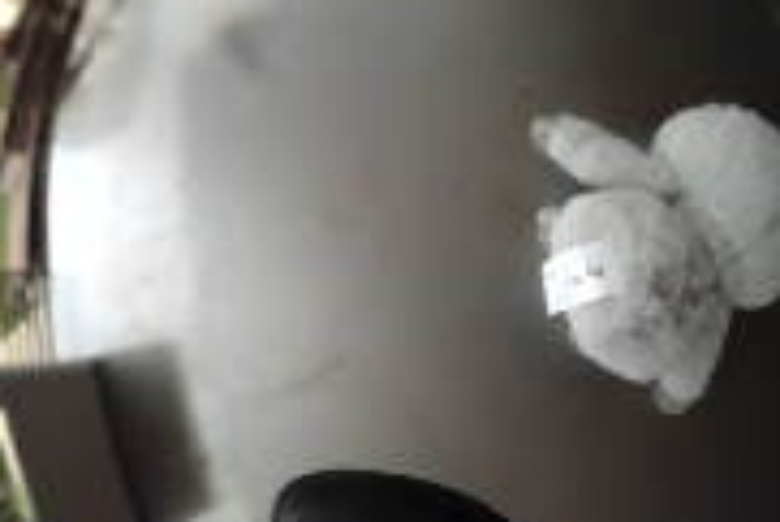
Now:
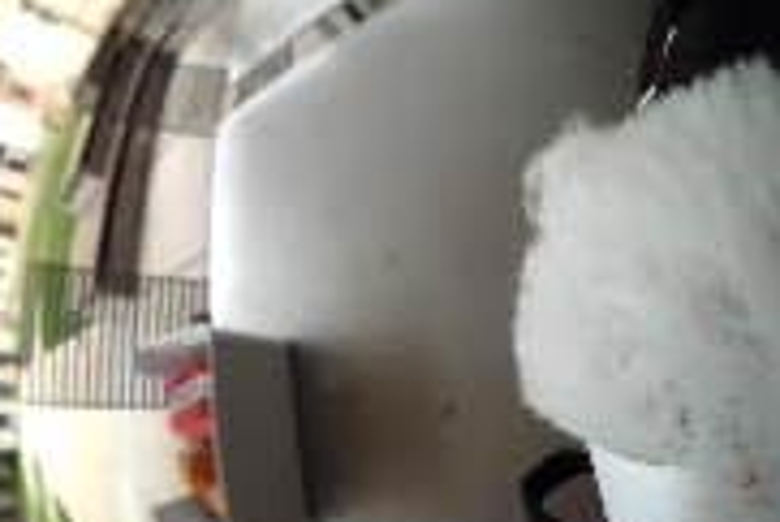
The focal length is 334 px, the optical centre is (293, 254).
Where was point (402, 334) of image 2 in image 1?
[169, 371]
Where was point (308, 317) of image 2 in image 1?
[112, 336]
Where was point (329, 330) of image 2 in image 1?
[125, 352]
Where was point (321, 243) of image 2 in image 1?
[115, 256]
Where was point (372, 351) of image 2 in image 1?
[152, 383]
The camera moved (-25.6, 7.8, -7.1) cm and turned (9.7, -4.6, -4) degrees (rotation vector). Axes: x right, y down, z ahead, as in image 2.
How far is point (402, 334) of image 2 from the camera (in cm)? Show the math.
Same point in image 1: (169, 371)
Lens distortion: too large to triangulate
Depth by eye ≈ 39.8 cm
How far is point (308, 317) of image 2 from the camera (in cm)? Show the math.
Same point in image 1: (112, 336)
Lens distortion: too large to triangulate
Depth by eye ≈ 49.7 cm
